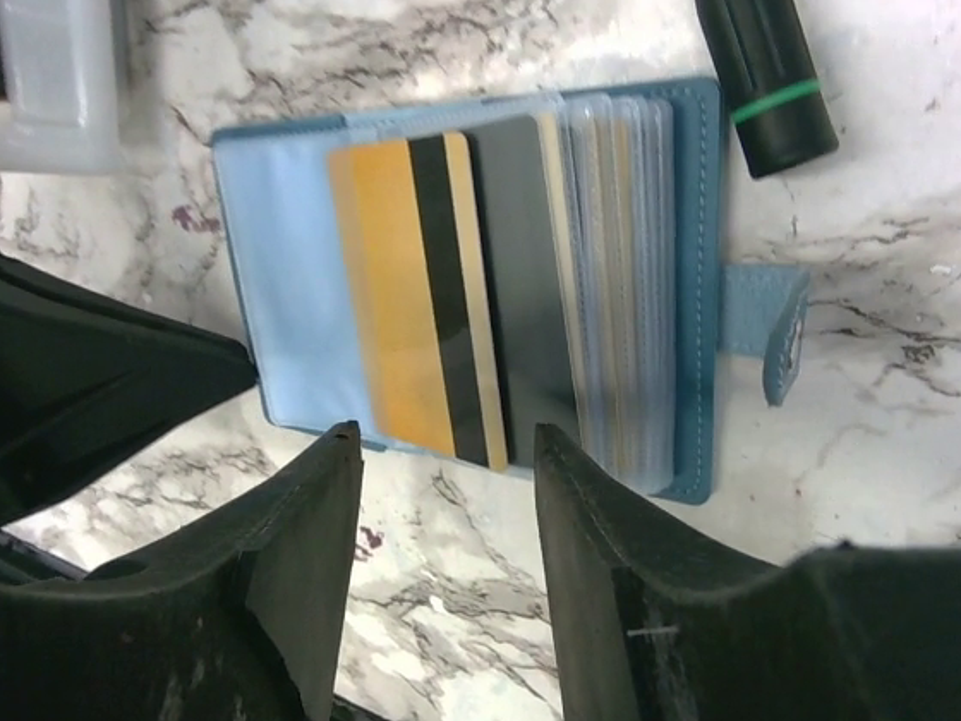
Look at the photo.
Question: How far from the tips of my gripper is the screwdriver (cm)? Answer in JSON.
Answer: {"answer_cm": 10.2}

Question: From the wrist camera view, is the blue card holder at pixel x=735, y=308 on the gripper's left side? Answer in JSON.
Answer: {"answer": false}

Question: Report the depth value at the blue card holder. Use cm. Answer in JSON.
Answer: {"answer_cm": 15.4}

